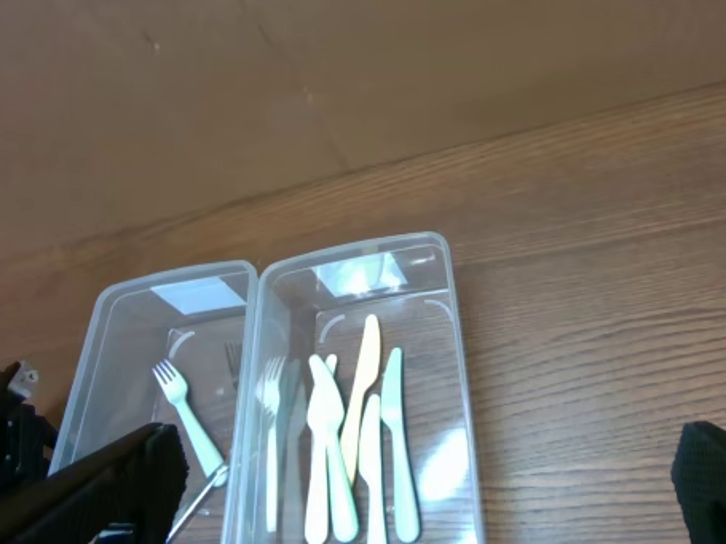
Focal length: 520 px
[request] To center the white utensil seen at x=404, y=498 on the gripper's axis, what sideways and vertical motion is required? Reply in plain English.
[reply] Move 18 millimeters to the left and 310 millimeters down.
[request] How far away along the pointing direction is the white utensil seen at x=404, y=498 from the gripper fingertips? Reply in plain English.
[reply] Still 250 millimeters.
